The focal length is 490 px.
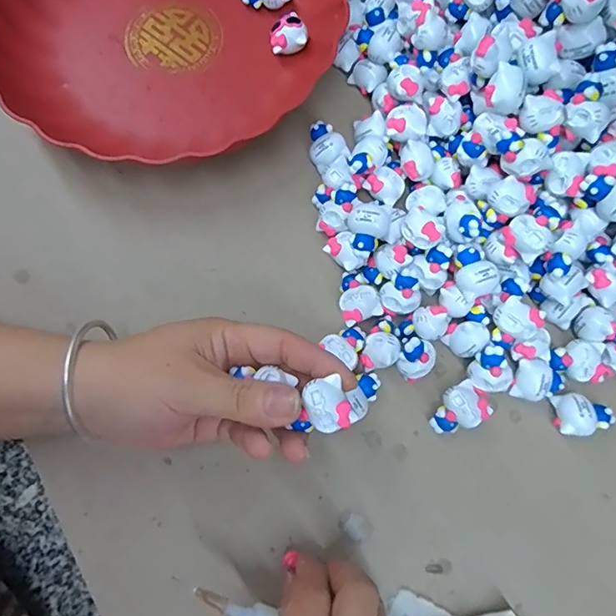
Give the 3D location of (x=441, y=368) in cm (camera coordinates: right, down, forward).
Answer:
(8.5, 3.8, 32.0)

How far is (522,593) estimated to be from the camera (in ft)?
0.981

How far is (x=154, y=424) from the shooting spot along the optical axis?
234 millimetres

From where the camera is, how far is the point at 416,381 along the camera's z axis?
31.0 cm

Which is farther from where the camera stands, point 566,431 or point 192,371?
point 566,431

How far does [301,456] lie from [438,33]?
26.1cm

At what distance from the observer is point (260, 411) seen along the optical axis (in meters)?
0.225

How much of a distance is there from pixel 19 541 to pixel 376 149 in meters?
0.317

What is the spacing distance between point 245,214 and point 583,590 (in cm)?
31.3

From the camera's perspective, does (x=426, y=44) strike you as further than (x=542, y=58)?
Yes

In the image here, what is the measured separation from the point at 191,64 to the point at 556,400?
13.24 inches

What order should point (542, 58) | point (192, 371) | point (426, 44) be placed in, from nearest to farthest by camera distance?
point (192, 371) → point (542, 58) → point (426, 44)

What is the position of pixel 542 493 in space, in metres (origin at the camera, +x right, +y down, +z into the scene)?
(0.143, 0.113, 0.309)

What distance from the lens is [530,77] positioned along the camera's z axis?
0.276 m

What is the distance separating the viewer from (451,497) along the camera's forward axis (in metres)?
0.307

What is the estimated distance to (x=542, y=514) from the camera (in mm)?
309

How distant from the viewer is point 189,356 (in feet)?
0.768

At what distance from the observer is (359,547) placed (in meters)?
0.298

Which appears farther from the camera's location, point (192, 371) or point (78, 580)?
point (78, 580)

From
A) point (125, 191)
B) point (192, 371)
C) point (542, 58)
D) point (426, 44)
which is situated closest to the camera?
point (192, 371)

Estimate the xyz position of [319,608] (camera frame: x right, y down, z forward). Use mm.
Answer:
(5, 145, 247)

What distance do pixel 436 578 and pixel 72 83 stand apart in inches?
15.93

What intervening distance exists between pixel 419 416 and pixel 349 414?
0.305ft
